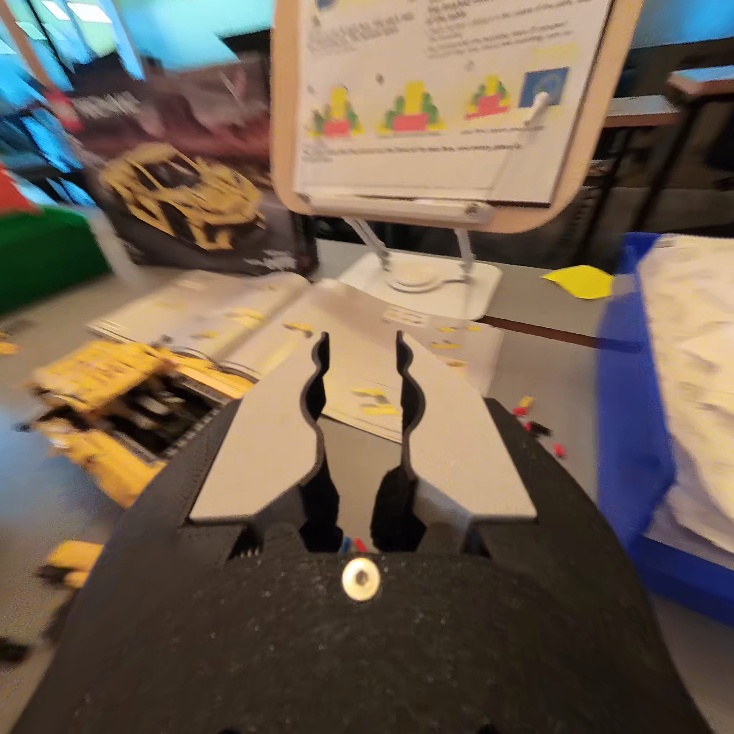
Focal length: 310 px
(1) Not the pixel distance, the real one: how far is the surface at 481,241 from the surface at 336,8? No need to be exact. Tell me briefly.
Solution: Estimated: 219 cm.
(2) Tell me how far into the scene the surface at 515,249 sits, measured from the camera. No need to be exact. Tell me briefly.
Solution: Around 207 cm.
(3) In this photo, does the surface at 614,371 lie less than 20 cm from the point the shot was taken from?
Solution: no
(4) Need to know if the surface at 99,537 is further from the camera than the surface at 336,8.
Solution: no
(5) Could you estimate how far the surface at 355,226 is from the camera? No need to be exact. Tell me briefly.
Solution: 42 cm from the camera.
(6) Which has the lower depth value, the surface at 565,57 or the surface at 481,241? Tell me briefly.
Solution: I'd say the surface at 565,57.
